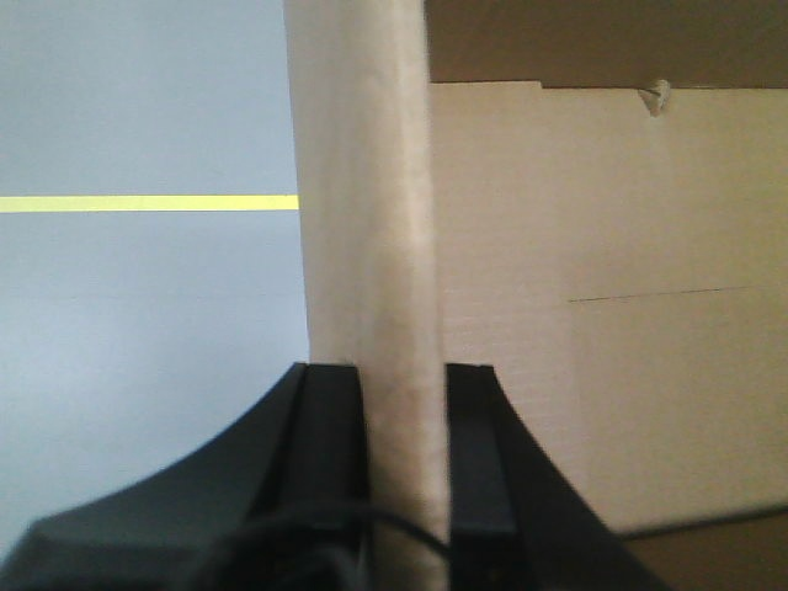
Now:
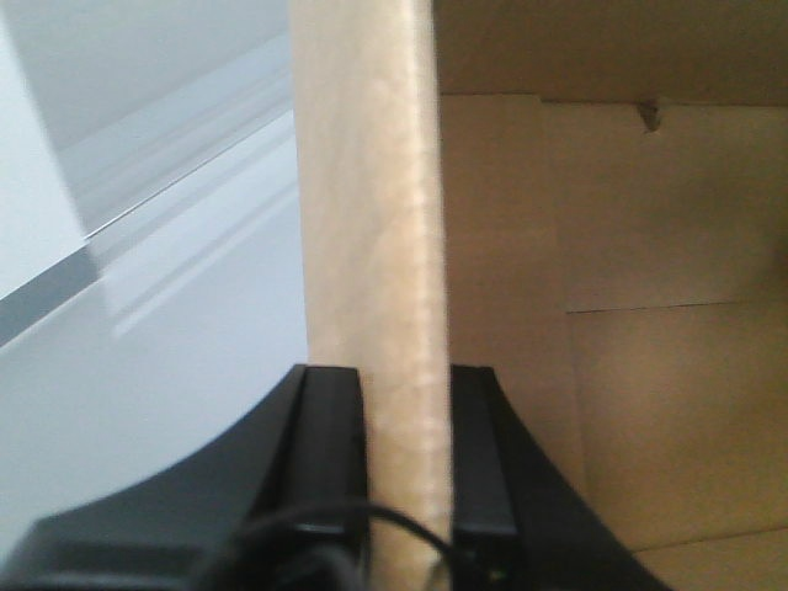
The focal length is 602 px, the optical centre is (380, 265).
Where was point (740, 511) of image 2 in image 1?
[756, 484]
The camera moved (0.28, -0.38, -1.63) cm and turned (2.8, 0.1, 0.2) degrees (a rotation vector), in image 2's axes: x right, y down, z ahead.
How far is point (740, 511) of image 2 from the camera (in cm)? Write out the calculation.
Same point in image 1: (756, 484)
Lens distortion: small
Corrected for the turn = (756, 484) rotated by (-2.8, -0.1, -0.2) degrees = (763, 516)
Disparity in x = 763 - 740 = 23 px
Pixels from centre = 763 - 380 = 383 px
Depth = (focal length * move right - pixels from centre * move ahead) / disparity = (602 * 0.28 - 383 * (-1.63)) / 23 = (168.56 - (-624.29)) / 23 = 792.85 / 23 = 34.5 cm
